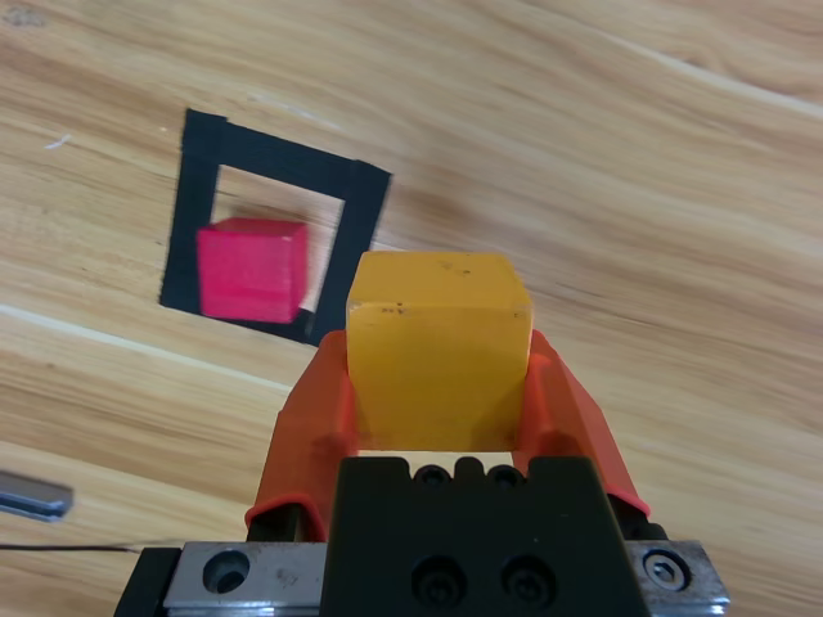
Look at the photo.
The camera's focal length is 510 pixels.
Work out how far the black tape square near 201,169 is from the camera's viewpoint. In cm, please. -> Around 24.8 cm.
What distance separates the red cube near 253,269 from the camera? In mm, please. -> It's about 224 mm away.
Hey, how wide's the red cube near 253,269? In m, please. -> My estimate is 0.053 m.
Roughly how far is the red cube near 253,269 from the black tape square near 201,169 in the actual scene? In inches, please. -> They're about 2.6 in apart.
